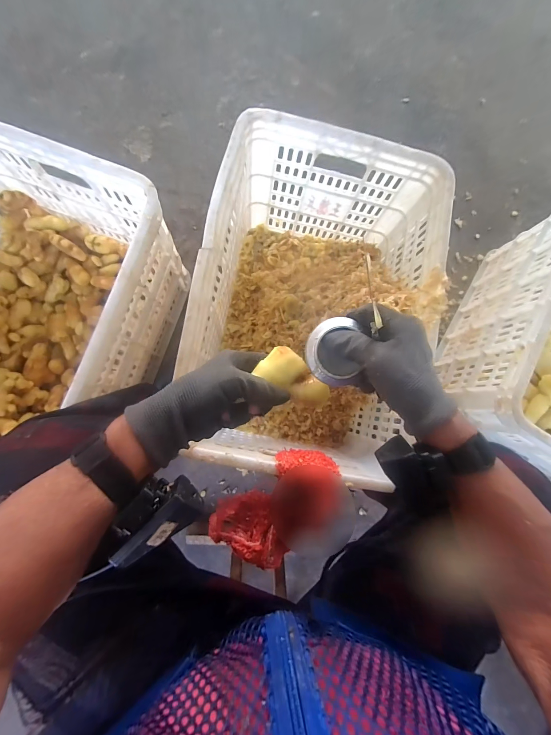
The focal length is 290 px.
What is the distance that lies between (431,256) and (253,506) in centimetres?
46.4

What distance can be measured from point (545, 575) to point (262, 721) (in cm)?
22.5

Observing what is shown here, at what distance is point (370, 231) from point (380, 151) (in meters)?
0.197

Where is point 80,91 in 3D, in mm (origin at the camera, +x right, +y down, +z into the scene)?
(-480, -679, 720)

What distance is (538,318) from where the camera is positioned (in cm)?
47.4

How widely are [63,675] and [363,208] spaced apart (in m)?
0.753

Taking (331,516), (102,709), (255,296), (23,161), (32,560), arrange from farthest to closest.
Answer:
(255,296) > (23,161) > (331,516) > (102,709) > (32,560)

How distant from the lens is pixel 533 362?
0.437m

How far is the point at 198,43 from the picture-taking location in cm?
76.6

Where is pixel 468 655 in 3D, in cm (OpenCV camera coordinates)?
(18.3, 27.2, 27.7)

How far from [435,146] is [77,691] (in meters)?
1.164

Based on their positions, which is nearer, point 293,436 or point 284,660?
point 284,660

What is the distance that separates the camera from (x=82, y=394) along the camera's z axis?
0.386 metres

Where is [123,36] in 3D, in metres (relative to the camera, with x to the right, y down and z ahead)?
(-0.379, -0.823, 0.728)

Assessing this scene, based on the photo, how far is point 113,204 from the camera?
1.605 ft

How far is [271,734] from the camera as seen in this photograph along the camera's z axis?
0.168m

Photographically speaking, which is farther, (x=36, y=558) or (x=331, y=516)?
(x=331, y=516)

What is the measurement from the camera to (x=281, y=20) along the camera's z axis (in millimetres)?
822

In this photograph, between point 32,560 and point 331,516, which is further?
point 331,516

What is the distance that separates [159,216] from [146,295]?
0.126 metres

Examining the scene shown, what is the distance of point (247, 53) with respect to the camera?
31.14 inches

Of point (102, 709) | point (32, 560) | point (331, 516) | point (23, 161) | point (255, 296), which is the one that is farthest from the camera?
point (255, 296)

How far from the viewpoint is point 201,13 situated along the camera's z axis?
77.9 centimetres
